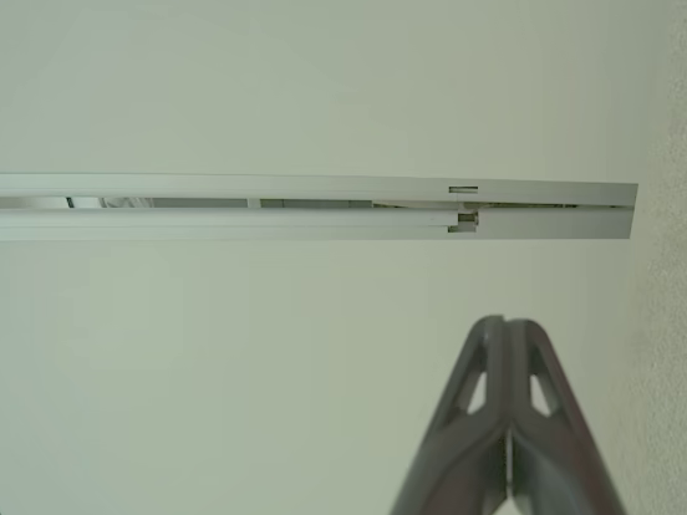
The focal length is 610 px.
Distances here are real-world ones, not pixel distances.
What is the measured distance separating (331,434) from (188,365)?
222 mm

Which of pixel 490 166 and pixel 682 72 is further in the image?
pixel 490 166

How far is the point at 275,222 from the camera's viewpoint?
78.6cm

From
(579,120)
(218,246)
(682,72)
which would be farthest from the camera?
(218,246)

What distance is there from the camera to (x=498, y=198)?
74.1cm

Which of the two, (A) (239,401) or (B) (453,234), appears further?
(A) (239,401)

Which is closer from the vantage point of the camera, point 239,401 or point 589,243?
point 589,243

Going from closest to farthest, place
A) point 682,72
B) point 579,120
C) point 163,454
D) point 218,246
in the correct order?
1. point 682,72
2. point 579,120
3. point 218,246
4. point 163,454

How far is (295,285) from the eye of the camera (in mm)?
822

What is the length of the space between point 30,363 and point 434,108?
65.2 centimetres

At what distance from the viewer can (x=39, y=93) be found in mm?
780

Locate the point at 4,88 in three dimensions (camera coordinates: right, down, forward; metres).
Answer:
(-0.370, -0.187, 0.785)

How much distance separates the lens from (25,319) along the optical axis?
906 mm

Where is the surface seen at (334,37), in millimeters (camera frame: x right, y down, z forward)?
(-7, -237, 693)

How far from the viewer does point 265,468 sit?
0.969 m

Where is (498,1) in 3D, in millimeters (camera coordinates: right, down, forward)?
(162, -271, 642)

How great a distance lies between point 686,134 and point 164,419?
32.98 inches

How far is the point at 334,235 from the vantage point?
2.569ft

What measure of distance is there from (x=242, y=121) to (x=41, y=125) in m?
0.229

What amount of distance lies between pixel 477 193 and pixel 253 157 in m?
0.268

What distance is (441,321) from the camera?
0.824 m

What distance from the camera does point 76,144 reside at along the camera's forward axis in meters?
0.801

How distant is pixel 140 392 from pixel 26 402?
166 millimetres
